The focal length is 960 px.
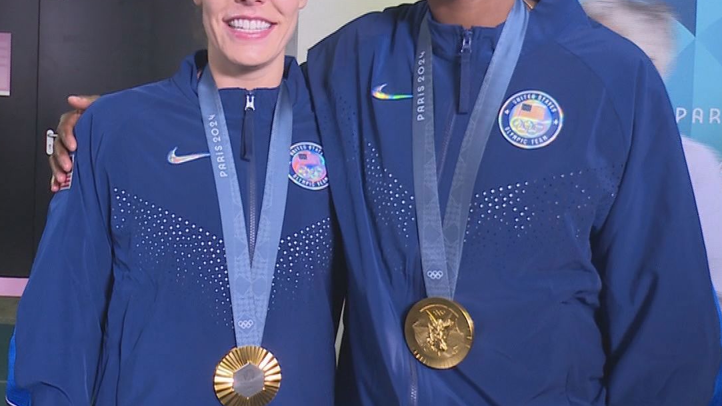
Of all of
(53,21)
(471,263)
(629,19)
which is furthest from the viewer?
(53,21)

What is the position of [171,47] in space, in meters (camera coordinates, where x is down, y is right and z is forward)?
(-1.13, -1.38, 6.84)

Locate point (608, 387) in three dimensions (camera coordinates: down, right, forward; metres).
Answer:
(0.29, 0.38, 1.54)

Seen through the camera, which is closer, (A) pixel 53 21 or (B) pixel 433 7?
(B) pixel 433 7

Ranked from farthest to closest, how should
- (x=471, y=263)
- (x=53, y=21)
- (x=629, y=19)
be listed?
1. (x=53, y=21)
2. (x=629, y=19)
3. (x=471, y=263)

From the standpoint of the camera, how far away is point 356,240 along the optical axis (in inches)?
59.9

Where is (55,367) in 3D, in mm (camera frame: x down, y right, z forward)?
(263, -488, 1512)

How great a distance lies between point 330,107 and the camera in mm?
1638

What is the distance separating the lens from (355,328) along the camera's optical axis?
1.55 meters

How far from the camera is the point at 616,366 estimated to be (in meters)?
1.53

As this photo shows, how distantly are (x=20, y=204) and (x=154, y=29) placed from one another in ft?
5.37

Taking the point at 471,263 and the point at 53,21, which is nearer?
the point at 471,263

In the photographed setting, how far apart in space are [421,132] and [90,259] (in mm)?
582

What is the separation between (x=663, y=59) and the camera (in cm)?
298

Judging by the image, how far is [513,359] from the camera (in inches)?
56.8

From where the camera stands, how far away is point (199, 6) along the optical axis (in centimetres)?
167

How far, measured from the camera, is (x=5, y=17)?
6.70 metres

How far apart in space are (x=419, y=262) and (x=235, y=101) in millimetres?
425

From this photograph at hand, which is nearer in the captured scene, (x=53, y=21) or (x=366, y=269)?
(x=366, y=269)

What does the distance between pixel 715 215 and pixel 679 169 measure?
1.67 metres

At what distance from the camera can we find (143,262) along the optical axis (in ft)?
5.09

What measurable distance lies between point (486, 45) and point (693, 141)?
5.43 feet

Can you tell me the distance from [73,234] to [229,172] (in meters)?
0.28
